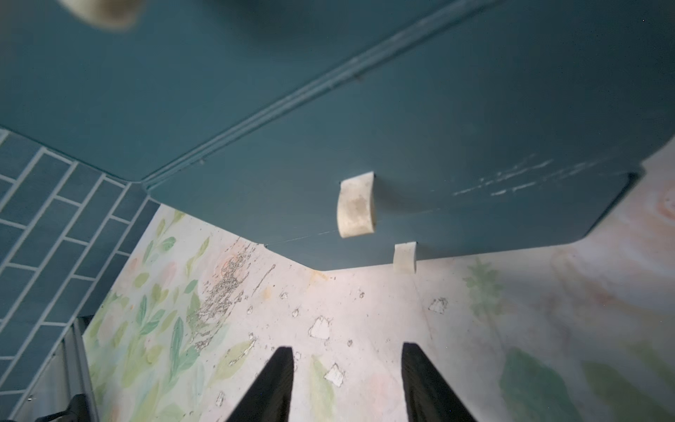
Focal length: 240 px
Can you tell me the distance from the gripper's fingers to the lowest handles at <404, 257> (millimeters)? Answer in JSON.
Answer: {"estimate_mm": 68}
